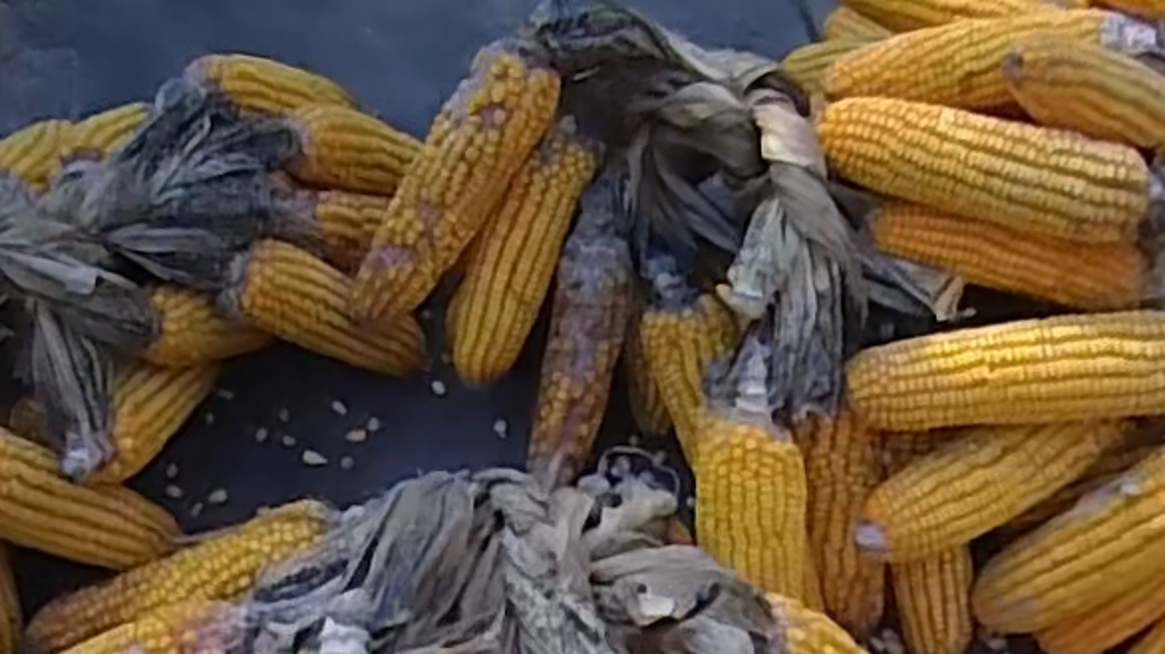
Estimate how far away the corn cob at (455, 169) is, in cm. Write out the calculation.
Endpoints: (534, 62), (361, 323)
Physical size: about 19.6 cm
Size in the image = sqrt((534 - 361)^2 + (323 - 62)^2) = 313 px
Focal length: about 1150 px
Depth = focal length * physical size / size in the image = 1150 * 19.6 / 313 = 72.0 cm
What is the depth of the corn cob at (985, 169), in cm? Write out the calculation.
Endpoints: (816, 134), (1150, 201)
Physical size: about 19.2 cm
Size in the image = sqrt((1150 - 816)^2 + (201 - 134)^2) = 341 px
Depth = focal length * physical size / size in the image = 1150 * 19.2 / 341 = 64.8 cm
